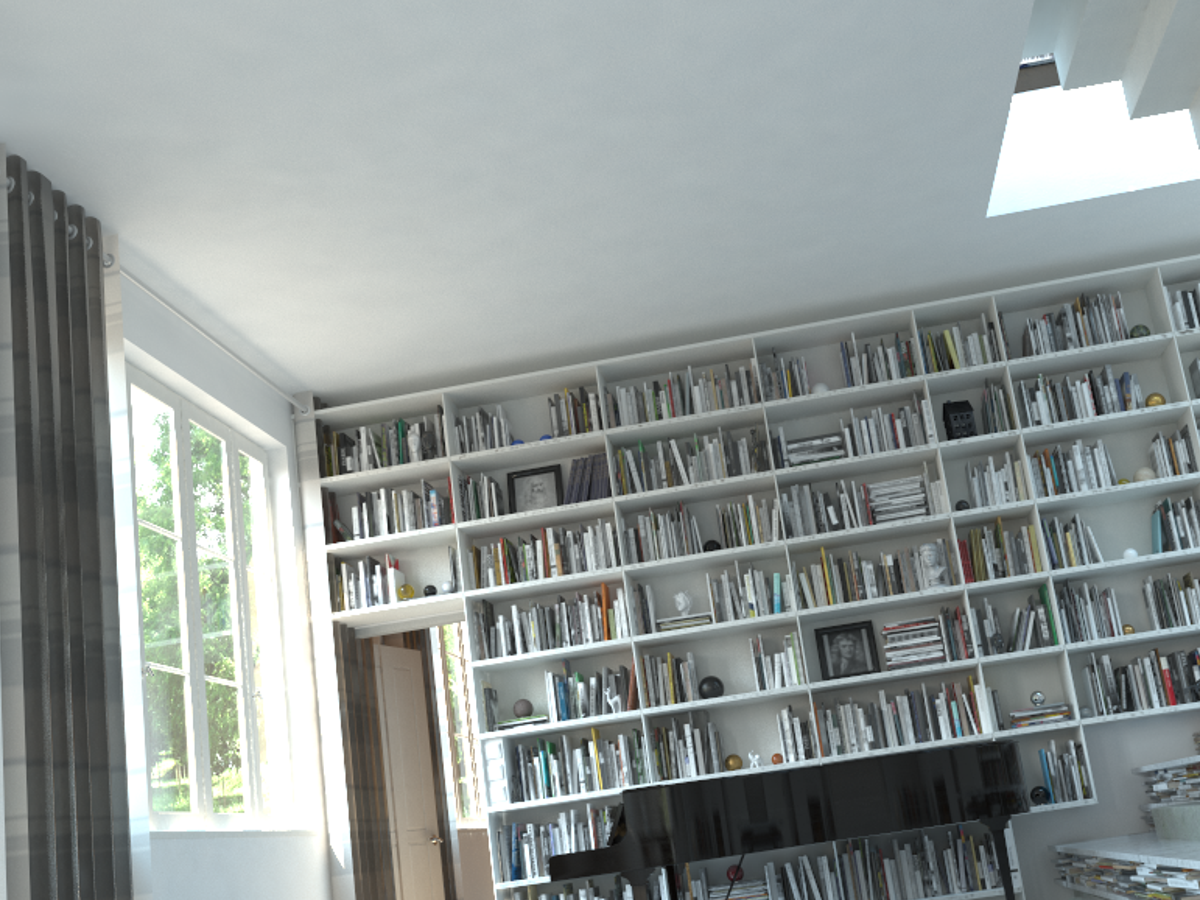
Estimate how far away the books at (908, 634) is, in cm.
701.1
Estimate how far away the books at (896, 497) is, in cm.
717.0
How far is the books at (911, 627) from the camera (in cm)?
701.4
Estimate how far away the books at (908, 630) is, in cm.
701.8
